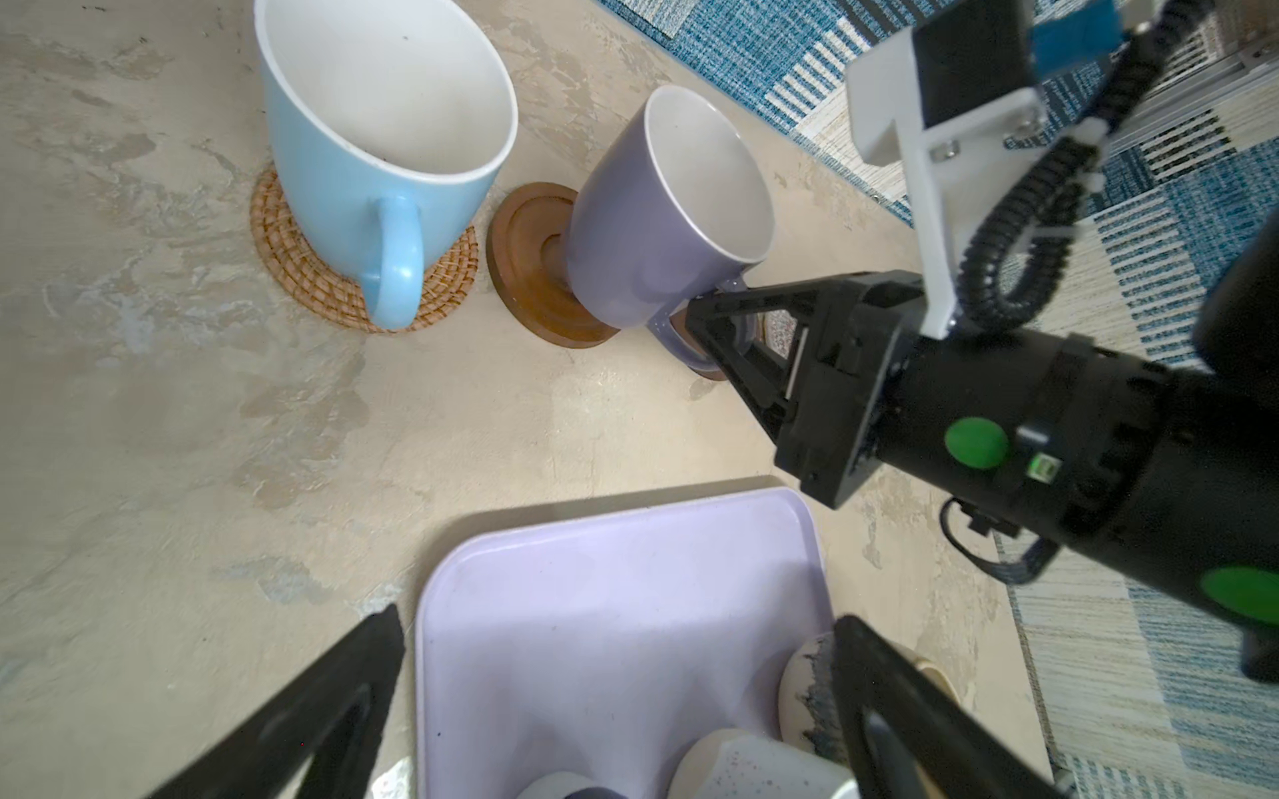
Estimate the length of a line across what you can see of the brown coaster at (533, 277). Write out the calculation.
Actual span ≈ 10.3 cm
Edge pixels: (519, 186), (567, 347)
Span in pixels = √((567 - 519)² + (347 - 186)²) = 168 px
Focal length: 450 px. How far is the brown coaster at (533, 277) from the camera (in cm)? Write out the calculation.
Distance from the camera = focal length · actual span / span in pixels = 450 · 10.3 / 168 = 27.6 cm
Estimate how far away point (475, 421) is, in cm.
24.9
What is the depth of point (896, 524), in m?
0.47
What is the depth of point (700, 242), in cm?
18.7
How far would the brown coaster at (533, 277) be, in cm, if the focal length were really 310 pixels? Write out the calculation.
Distance from the camera = focal length · actual span / span in pixels = 310 · 10.3 / 168 = 19.0 cm
